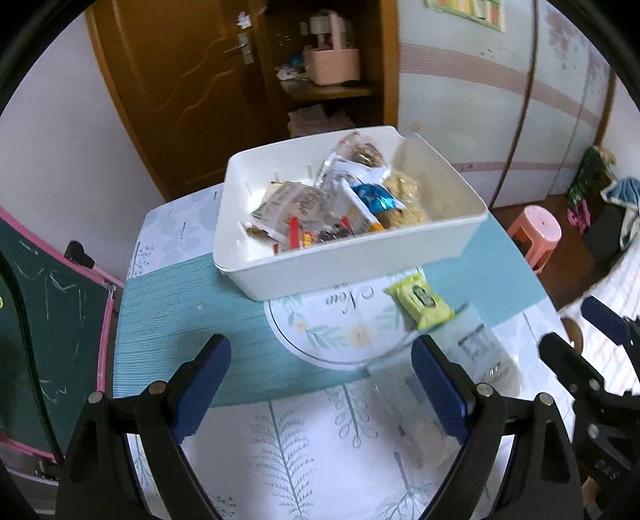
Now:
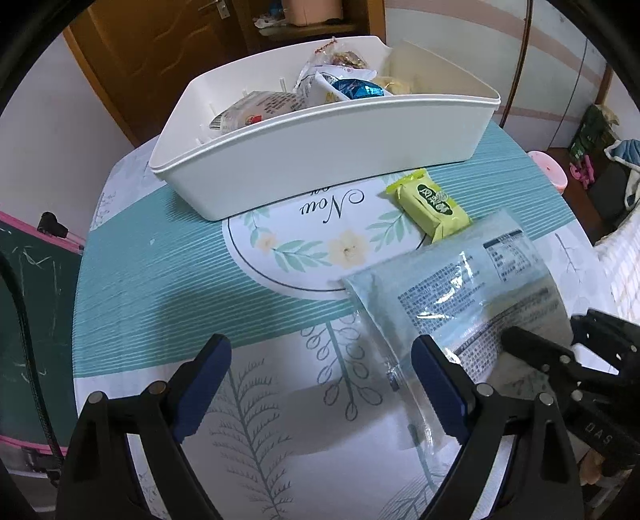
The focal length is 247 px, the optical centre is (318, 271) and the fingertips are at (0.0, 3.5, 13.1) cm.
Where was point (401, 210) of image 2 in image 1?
[399, 304]
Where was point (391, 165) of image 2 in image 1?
[395, 267]
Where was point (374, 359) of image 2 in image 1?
[373, 408]
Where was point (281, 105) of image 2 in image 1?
[313, 204]
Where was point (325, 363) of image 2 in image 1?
[340, 411]
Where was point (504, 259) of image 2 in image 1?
[471, 349]
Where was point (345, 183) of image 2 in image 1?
[360, 280]
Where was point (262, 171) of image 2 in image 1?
[302, 276]
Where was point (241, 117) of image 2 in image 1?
[280, 213]
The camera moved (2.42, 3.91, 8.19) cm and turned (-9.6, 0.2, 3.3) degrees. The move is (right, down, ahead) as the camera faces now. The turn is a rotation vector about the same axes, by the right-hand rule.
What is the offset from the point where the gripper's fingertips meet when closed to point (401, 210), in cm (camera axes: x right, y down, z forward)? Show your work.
Match in image 1: (399, 304)
Lens distortion: too large to triangulate
Depth: about 19.8 cm
Right of the camera: about 7.1 cm
Down from the camera: about -5.2 cm
Offset = (right, down, depth) - fingertips = (7.1, -5.2, 19.8) - (0.0, 3.5, 13.1) = (7.1, -8.7, 6.7) cm
Would closing now pinch that exact spot? no
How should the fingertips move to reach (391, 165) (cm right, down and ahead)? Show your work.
Match in image 1: (395, 267)
Lens distortion: too large to triangulate
Depth: about 20.3 cm
Right of the camera: about 6.7 cm
Down from the camera: about -9.7 cm
Offset = (right, down, depth) - fingertips = (6.7, -9.7, 20.3) - (0.0, 3.5, 13.1) = (6.7, -13.2, 7.2) cm
Would closing now pinch that exact spot? no
